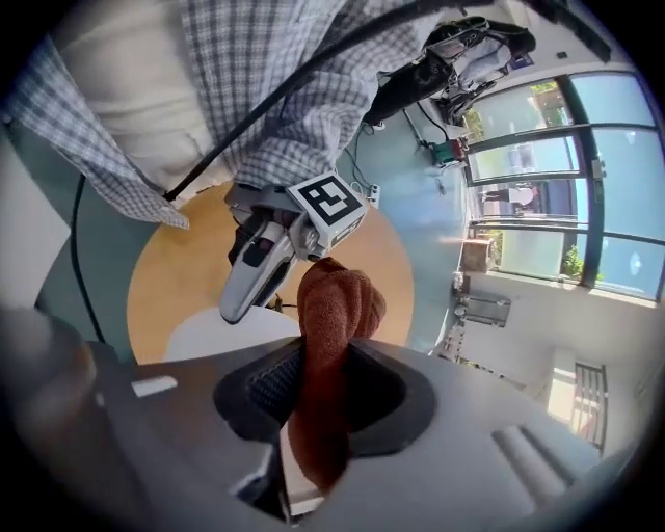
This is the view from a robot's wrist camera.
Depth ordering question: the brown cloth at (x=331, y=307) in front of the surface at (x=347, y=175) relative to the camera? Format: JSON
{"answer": true}
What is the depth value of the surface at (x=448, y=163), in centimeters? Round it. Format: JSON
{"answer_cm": 171}
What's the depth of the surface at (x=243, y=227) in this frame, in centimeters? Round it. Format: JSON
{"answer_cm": 16}
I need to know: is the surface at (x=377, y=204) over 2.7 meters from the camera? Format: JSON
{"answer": false}
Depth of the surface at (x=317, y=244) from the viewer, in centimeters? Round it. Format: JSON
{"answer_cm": 18}
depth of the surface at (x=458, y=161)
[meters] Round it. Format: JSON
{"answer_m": 1.57}
